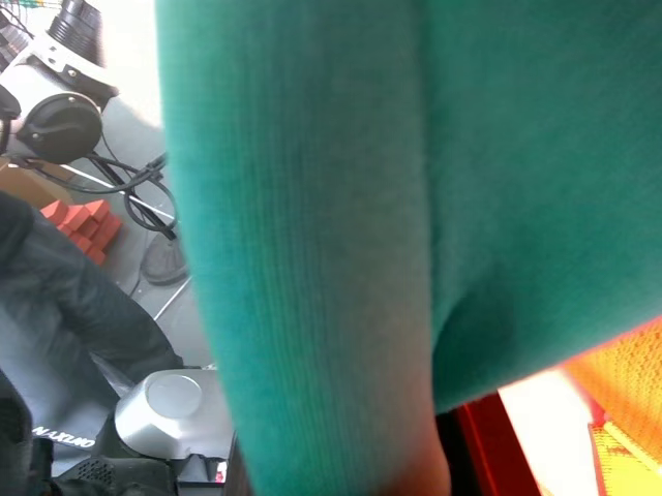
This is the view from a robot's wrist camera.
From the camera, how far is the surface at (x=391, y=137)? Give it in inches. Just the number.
1.9
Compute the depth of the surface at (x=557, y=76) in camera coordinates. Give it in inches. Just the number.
2.1
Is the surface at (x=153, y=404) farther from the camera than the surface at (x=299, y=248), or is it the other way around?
surface at (x=153, y=404)
